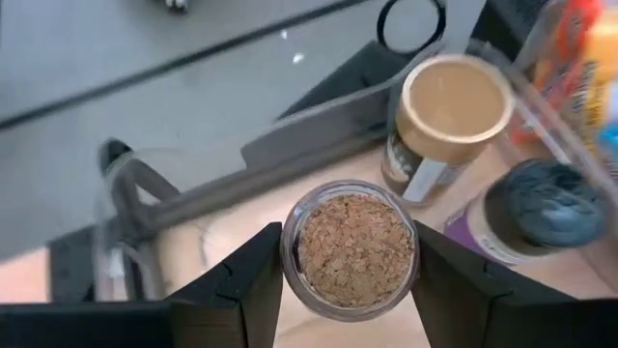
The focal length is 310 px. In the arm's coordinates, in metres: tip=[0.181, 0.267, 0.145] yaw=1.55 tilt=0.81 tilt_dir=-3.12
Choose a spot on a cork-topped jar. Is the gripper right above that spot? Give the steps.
Cork-topped jar: at (353, 249)
Going straight down, the gripper lands at: (340, 231)
Gap right in the image ≈ 0.003 m
Gap up in the image ≈ -0.012 m
Image right, in the arm's axes = (cos(yaw), sin(yaw)) = (cos(1.55), sin(1.55)) = (0.021, 1.000)
Image up, in the arm's axes = (-sin(yaw), cos(yaw)) = (-1.000, 0.021)
Move = gap right * image right + gap up * image up = 0.003 * (0.021, 1.000) + (-0.012) * (-1.000, 0.021) = (0.012, 0.003) m
Target = tip + move = (0.181, 0.267) + (0.012, 0.003) = (0.193, 0.270) m
Distance to move = sqrt(0.012^2 + 0.003^2) = 0.012 m
Lined up (within 0.02 m)? 0.012 < 0.02, so yes
